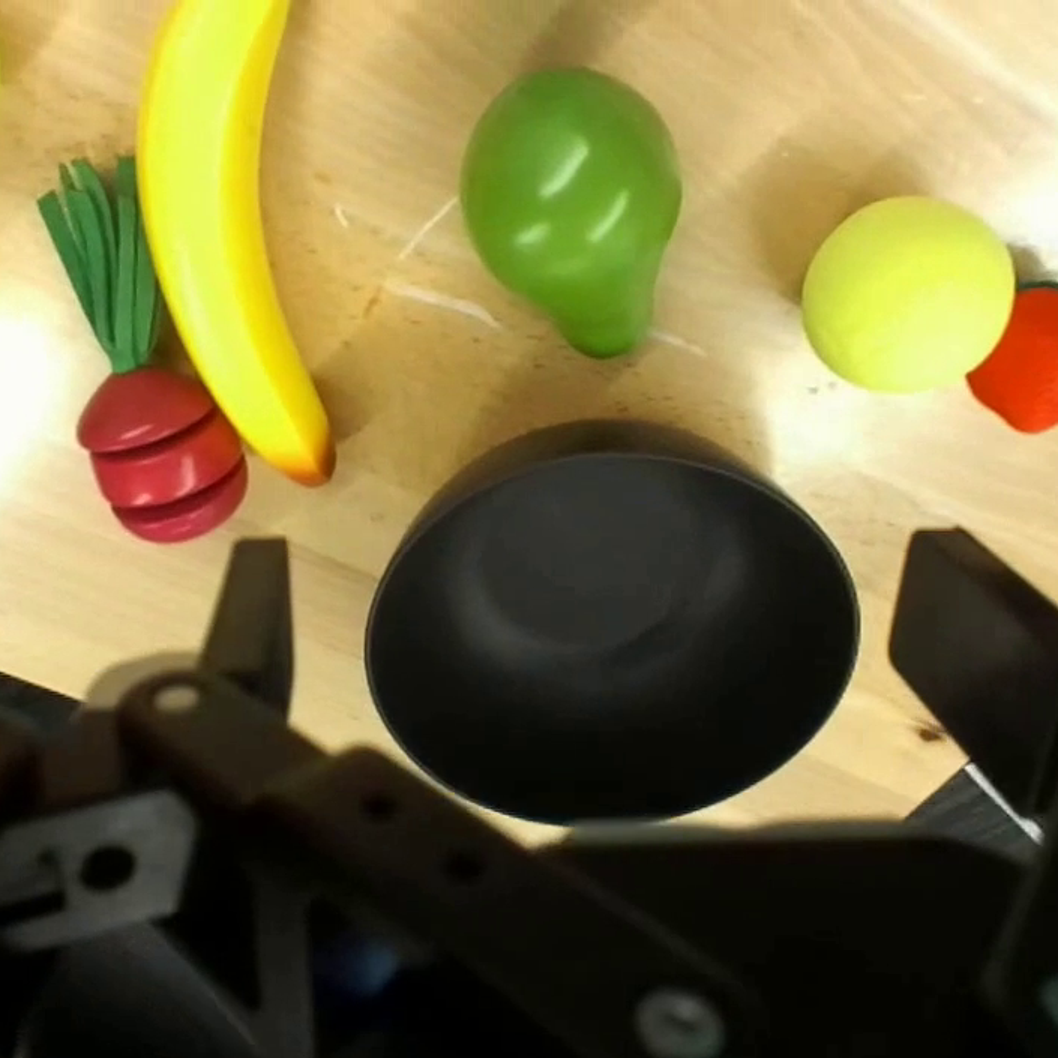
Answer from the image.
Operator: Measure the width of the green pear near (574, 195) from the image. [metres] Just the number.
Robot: 0.060
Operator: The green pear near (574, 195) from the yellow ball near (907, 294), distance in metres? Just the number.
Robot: 0.108
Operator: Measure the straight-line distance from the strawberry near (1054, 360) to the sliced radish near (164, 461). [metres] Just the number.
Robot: 0.285
